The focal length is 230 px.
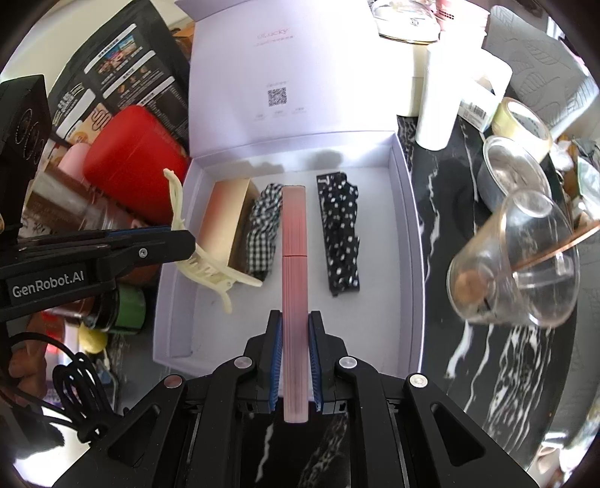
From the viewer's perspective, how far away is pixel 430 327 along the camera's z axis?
17.6cm

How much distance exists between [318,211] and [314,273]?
2.49 inches

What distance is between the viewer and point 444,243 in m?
0.193

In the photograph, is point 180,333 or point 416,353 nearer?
point 416,353

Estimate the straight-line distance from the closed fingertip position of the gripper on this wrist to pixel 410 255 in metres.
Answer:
0.102

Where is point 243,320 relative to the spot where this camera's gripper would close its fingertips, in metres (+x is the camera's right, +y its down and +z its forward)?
(-0.052, 0.027, 0.089)

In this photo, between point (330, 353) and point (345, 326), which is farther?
point (345, 326)

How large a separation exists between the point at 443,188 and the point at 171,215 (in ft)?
1.048

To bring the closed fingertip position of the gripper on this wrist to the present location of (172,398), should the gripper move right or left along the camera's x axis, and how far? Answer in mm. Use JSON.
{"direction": "left", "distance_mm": 40}

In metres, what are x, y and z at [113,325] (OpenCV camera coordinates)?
(-0.217, 0.082, 0.205)

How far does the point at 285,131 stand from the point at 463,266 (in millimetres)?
196

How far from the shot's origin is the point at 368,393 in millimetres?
61

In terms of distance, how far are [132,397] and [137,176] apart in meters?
0.299

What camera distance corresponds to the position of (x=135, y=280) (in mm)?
236

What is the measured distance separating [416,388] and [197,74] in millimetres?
335

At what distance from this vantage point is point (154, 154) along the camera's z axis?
18.8 centimetres

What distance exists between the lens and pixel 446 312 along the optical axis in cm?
17.5

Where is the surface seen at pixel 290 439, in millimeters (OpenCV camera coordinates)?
(-5, 178, 174)

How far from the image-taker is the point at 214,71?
191 mm

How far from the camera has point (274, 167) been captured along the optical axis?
0.247 m

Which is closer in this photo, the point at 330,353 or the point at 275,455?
the point at 330,353

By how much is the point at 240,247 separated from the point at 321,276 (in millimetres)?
80

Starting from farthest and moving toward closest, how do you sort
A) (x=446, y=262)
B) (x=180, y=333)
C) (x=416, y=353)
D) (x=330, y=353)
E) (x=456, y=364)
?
(x=180, y=333), (x=446, y=262), (x=456, y=364), (x=416, y=353), (x=330, y=353)

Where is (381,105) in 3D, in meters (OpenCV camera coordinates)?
(0.080, -0.139, 0.169)

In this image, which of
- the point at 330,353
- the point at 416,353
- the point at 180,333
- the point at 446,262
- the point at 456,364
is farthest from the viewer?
the point at 180,333

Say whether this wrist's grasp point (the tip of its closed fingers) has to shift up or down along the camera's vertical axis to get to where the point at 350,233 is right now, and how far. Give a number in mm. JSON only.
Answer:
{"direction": "up", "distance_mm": 55}

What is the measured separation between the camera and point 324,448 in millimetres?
164
